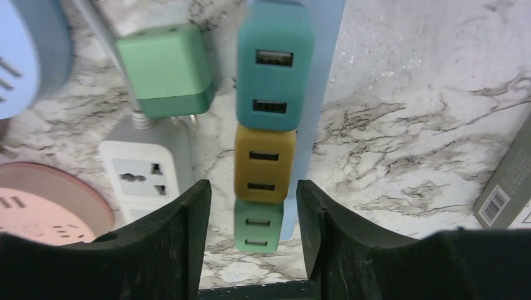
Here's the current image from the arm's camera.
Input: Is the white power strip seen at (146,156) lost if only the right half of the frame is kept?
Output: yes
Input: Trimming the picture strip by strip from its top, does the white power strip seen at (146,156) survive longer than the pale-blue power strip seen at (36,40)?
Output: yes
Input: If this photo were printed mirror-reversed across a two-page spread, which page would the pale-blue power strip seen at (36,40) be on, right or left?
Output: right
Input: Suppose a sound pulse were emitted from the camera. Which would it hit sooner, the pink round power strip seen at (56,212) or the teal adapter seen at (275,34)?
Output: the teal adapter
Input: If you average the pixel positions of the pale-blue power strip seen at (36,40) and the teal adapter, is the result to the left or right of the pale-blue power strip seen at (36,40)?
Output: right
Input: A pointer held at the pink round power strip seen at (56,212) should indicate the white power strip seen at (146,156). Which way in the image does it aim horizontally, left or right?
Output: right
